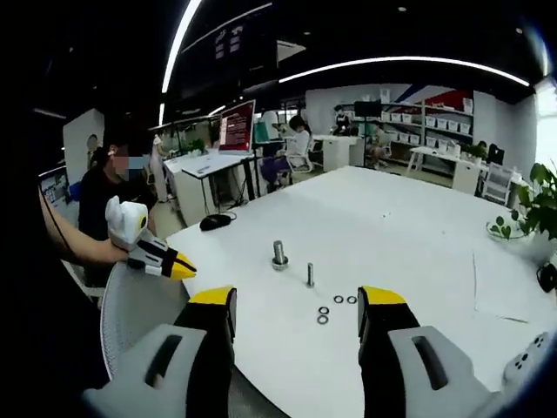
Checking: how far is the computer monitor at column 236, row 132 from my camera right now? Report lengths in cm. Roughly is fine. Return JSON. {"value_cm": 81}
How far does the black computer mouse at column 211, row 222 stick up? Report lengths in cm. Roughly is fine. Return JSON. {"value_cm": 3}
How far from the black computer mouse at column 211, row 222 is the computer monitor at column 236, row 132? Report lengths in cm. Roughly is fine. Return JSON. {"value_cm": 47}
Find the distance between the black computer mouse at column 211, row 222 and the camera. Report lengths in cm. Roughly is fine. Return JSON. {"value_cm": 58}
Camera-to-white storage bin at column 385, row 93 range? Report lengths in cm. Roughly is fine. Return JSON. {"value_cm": 401}
